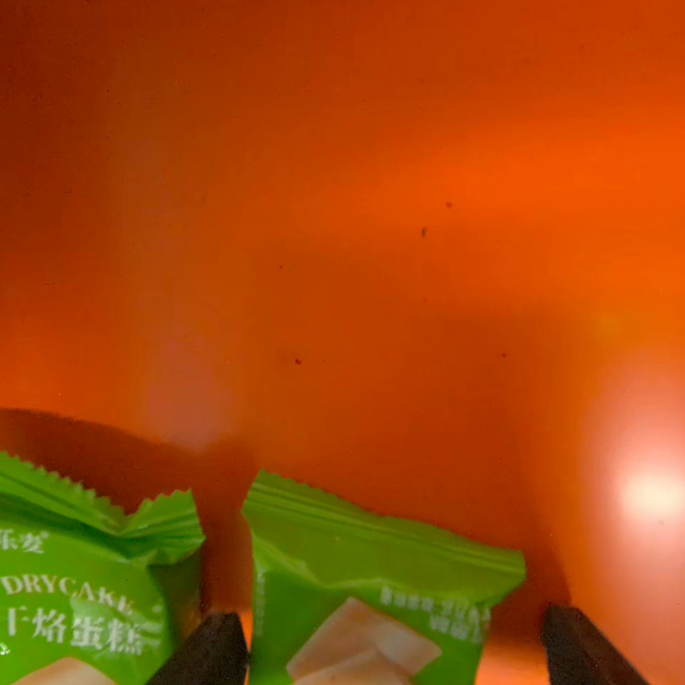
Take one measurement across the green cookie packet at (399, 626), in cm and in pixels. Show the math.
True size ≈ 4.2 cm
Edges: (253, 626), (488, 626)
Apparent size = 488 − 253 = 235 px
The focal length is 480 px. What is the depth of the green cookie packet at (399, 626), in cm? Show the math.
Distance from the camera = focal length × true size ÷ apparent size = 480 × 4.2 ÷ 235 = 8.6 cm
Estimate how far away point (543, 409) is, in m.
0.085
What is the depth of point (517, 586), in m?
0.094
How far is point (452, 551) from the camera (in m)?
0.089
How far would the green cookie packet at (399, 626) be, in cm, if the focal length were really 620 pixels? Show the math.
Distance from the camera = focal length × true size ÷ apparent size = 620 × 4.2 ÷ 235 = 11.1 cm
